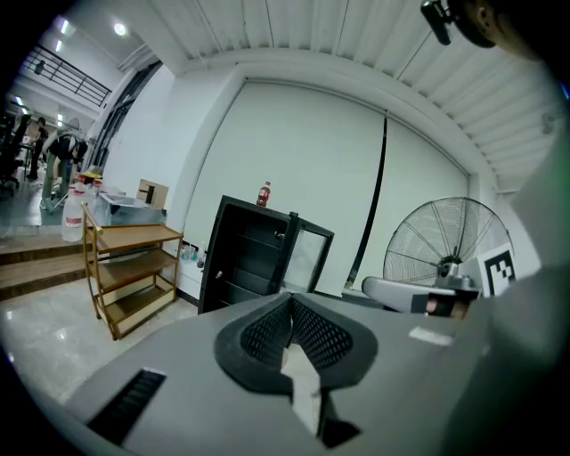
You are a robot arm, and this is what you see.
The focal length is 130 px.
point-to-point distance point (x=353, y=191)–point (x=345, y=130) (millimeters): 665
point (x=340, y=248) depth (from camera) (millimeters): 1146
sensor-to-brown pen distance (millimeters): Not visible
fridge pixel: (x=249, y=259)
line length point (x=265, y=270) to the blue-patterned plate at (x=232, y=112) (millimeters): Not visible
